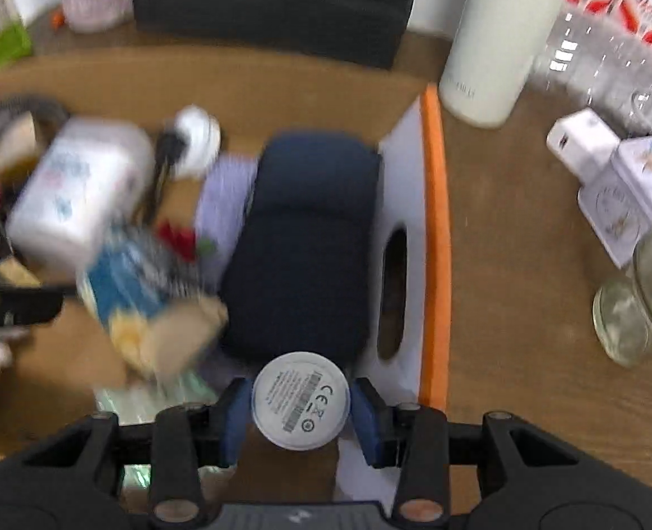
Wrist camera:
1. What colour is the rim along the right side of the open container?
The rim is orange.
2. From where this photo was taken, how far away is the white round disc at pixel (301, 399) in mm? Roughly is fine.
135
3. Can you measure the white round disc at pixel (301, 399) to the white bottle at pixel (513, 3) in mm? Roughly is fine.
263
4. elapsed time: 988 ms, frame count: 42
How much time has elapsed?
The elapsed time is 988 ms.
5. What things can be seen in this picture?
Gripper, round labelled object, dark fabric item, open container, bottles, small white boxes, clear glass
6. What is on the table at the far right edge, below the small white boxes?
It is a clear glass jar or cup.
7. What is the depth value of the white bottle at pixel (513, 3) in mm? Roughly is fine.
212
